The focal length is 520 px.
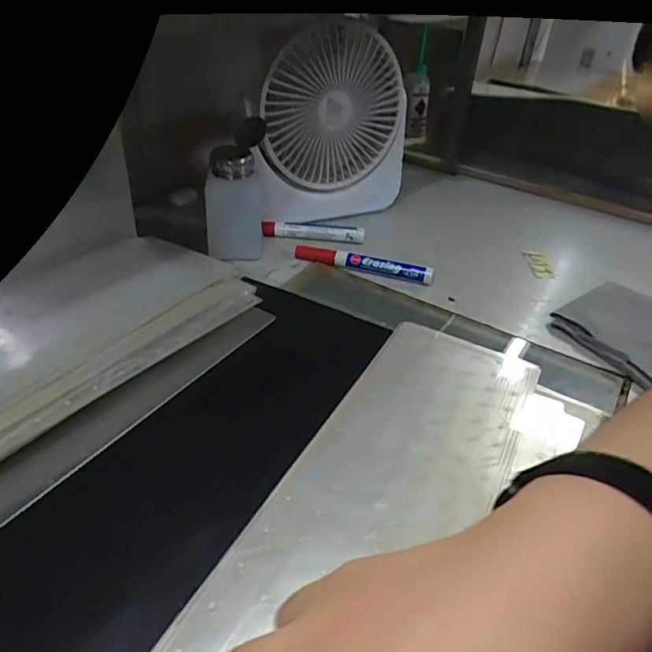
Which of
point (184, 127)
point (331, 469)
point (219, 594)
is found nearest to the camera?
point (219, 594)

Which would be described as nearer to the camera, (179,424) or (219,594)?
(219,594)

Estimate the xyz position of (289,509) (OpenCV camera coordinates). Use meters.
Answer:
(-0.020, 0.102, 0.287)

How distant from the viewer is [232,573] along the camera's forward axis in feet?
0.84

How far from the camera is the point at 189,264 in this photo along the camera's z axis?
479 millimetres

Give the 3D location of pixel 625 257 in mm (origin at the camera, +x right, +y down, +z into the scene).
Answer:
(389, -89, 670)

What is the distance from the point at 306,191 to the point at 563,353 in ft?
1.04

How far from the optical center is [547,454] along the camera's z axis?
0.33m

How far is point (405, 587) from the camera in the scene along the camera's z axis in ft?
0.56

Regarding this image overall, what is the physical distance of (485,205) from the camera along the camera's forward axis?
0.67m

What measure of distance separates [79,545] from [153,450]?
334 millimetres

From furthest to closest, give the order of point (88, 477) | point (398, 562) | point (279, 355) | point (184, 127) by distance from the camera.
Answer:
point (88, 477)
point (184, 127)
point (279, 355)
point (398, 562)

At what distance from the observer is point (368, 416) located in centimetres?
35.0

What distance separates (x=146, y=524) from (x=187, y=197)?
55.9 centimetres

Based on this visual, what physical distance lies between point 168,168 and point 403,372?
0.44 meters

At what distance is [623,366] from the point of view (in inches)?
16.19

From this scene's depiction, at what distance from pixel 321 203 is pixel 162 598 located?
26.65 inches

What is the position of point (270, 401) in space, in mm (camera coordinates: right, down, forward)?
(-62, 84, 576)

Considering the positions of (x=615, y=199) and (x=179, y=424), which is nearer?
(x=179, y=424)

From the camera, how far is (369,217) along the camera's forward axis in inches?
25.09

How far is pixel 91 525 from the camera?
0.84m

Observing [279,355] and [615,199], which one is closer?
[279,355]

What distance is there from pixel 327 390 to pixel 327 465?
220mm
